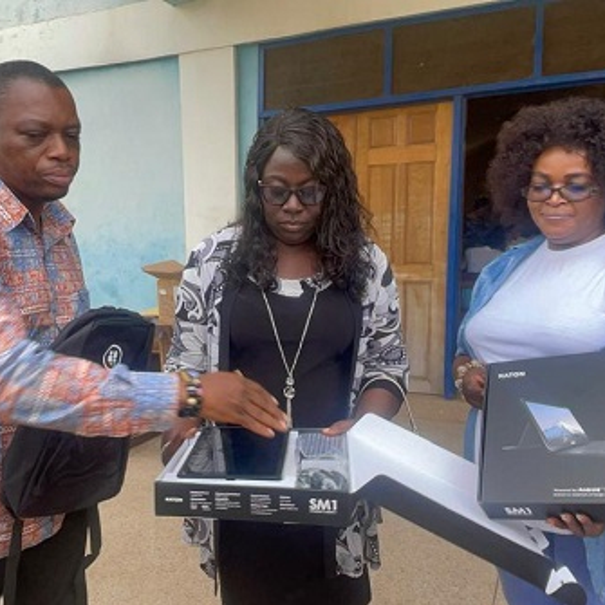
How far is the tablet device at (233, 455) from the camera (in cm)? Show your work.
Opposite edges: (189, 449), (284, 461)
Real span: about 19.1 cm
Span in the image = sqrt((284 - 189)^2 + (461 - 449)^2) = 96 px
Focal length: about 700 px
Depth = focal length * real span / span in the image = 700 * 19.1 / 96 = 139.3 cm
